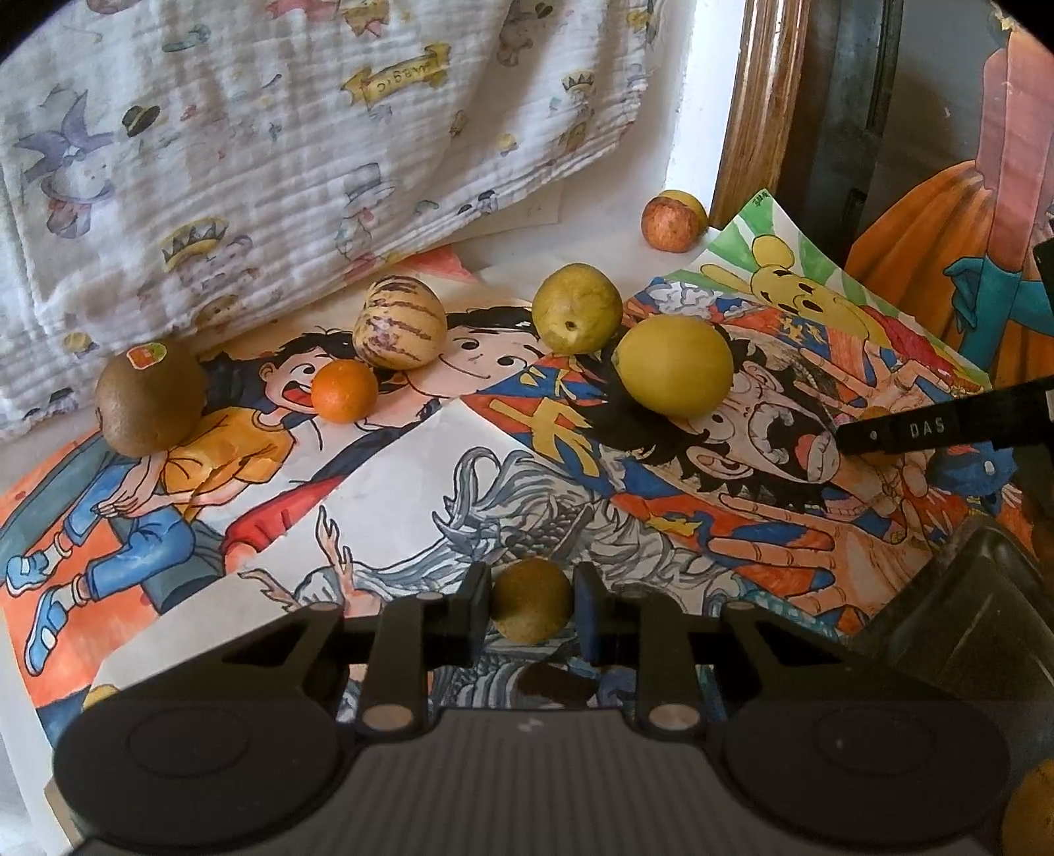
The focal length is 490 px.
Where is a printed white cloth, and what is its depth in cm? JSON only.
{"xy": [206, 164], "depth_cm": 16.1}
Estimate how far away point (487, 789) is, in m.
0.047
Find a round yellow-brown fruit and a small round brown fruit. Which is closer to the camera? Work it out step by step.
Round yellow-brown fruit: pixel (675, 367), depth: about 23.3 cm
Small round brown fruit: pixel (532, 598), depth: about 14.0 cm
Comparison: 14.0 < 23.3
Answer: small round brown fruit
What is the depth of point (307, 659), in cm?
7.3
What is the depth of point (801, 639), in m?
0.077
